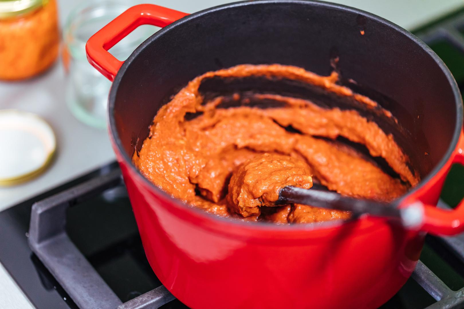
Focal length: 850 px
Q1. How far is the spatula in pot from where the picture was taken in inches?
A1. 22.9

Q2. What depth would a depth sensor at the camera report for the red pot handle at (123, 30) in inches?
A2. 28.4

